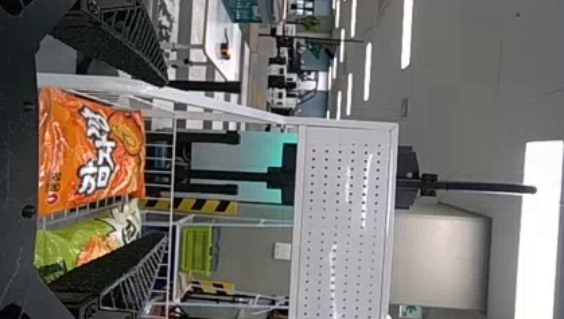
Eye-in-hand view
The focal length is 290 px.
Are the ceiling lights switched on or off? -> The ceiling lights are switched on.
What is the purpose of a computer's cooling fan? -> A cooling fan moves air through the computer to carry heat away from its components.
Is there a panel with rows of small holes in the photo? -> Yes, there is.
hey which is further back, the green bag at x=84, y=241 or the spot at x=555, y=159
Reply in plain English. -> Farther: the spot at x=555, y=159
quick q: the spot at x=435, y=295 under 3.5 m from the cam? Answer yes or no. -> yes
If I'm looking through this camera, how far away is the spot at x=101, y=108? Round it. Reply in plain English. -> Somewhere near 0.44 m.
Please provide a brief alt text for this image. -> Sideways view of snack bags on a rack indoors
